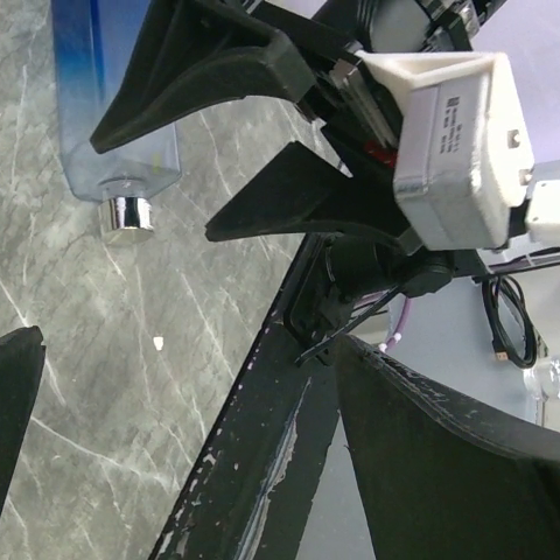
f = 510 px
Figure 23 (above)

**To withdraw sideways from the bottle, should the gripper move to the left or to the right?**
right

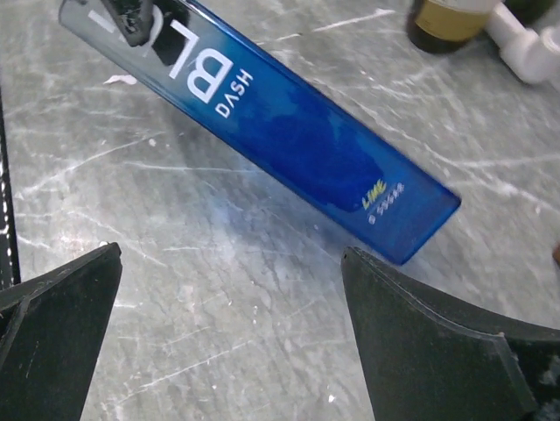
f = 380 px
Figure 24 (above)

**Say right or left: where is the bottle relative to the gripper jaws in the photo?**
right

